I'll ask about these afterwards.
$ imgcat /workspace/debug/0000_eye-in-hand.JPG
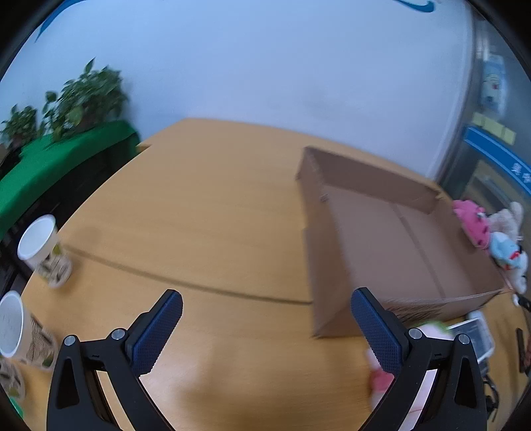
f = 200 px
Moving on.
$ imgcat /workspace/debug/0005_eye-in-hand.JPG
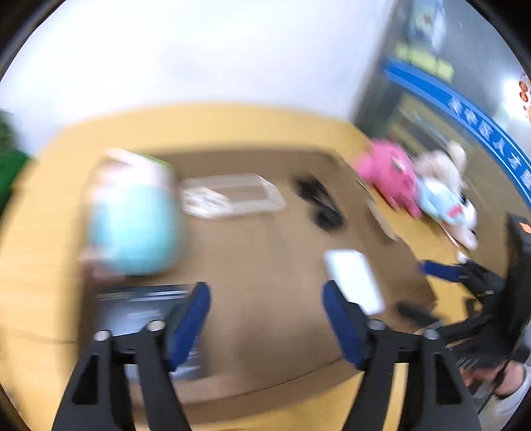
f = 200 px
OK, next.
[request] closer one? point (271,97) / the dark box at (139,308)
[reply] The dark box at (139,308)
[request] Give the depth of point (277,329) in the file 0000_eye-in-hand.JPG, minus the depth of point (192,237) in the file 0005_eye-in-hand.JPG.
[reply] -9.4 cm
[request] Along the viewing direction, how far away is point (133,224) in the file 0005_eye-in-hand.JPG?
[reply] 18.5 cm
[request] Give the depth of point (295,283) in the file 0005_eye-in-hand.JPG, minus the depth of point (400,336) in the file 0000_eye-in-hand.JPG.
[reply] 21.8 cm
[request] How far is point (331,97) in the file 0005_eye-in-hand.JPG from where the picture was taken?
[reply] 81.8 cm
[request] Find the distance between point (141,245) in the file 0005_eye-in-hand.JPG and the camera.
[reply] 19.4 cm
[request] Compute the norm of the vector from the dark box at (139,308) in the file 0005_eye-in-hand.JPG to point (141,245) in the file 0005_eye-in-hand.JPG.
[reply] 6.8 cm
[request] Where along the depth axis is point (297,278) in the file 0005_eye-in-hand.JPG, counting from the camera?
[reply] 28.3 cm
